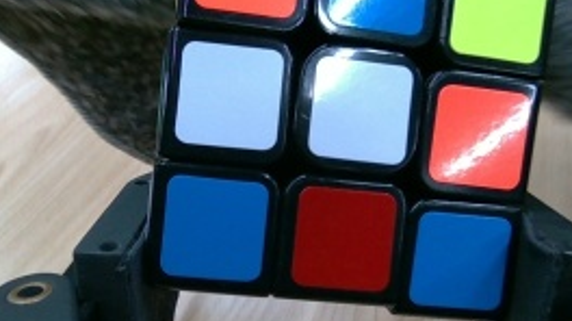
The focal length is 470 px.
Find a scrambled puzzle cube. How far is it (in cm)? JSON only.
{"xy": [356, 57], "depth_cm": 7.6}
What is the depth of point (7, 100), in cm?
31.1
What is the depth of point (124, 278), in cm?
7.2
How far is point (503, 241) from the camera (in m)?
0.081
